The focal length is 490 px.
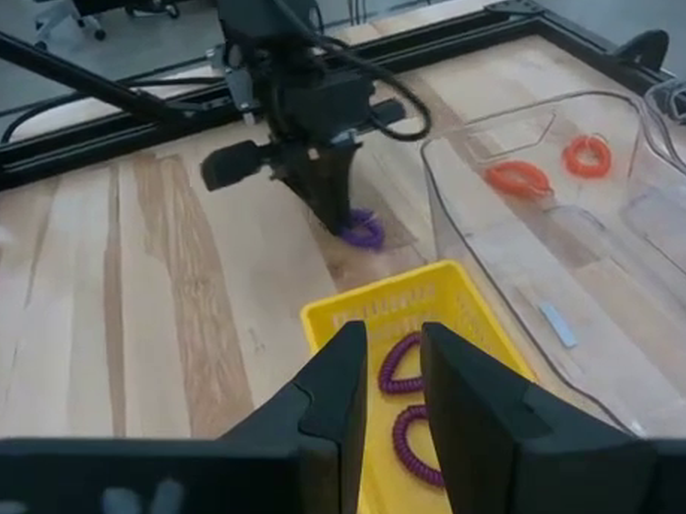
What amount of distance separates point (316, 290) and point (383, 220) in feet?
0.319

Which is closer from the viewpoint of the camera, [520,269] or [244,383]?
[244,383]

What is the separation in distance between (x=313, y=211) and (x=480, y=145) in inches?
8.03

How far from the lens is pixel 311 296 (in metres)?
0.399

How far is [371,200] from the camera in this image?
18.55 inches

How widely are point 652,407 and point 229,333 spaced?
0.982 ft

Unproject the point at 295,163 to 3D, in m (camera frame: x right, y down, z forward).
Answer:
(-0.039, -0.077, 0.402)

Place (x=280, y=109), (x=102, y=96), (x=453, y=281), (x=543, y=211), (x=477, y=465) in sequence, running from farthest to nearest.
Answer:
(x=102, y=96) → (x=543, y=211) → (x=280, y=109) → (x=453, y=281) → (x=477, y=465)

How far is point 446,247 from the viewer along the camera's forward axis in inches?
16.45

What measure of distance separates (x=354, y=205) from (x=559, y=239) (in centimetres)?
18.6

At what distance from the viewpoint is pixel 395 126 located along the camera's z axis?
1.819ft

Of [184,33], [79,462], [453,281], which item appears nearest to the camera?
[79,462]

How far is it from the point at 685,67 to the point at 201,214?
2.621m

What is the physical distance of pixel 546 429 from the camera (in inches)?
2.38

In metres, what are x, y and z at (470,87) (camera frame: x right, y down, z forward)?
(0.156, -0.208, 0.591)

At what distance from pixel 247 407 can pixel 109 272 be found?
0.675 ft

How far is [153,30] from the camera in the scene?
3.110 metres

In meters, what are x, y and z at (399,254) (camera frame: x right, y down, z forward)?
(0.049, -0.002, 0.419)

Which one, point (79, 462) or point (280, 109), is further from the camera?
point (280, 109)

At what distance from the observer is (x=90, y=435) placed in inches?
13.45

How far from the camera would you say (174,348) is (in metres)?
0.381

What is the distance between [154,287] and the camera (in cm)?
43.0

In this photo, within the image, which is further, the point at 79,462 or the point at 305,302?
the point at 305,302
